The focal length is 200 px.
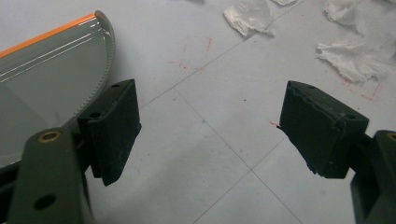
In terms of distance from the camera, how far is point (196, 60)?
0.19 meters

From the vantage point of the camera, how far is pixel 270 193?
0.13 metres

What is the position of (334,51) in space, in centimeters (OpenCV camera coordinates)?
(12.8, -5.7, 18.9)

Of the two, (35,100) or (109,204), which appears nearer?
(109,204)

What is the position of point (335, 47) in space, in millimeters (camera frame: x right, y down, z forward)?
(129, -60, 189)

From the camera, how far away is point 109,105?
3.22 inches

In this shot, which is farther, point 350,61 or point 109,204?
point 350,61

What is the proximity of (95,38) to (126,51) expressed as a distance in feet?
0.13

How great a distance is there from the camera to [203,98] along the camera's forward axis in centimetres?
17.2

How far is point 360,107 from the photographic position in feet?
0.54

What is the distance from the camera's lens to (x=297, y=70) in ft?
0.60

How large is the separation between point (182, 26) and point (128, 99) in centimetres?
14.8

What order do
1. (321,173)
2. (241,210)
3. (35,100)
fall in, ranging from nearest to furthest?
(321,173), (241,210), (35,100)

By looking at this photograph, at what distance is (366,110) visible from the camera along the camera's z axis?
0.16m

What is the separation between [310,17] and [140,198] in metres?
0.24

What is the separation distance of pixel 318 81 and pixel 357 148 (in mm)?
121

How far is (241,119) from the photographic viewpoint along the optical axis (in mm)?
162
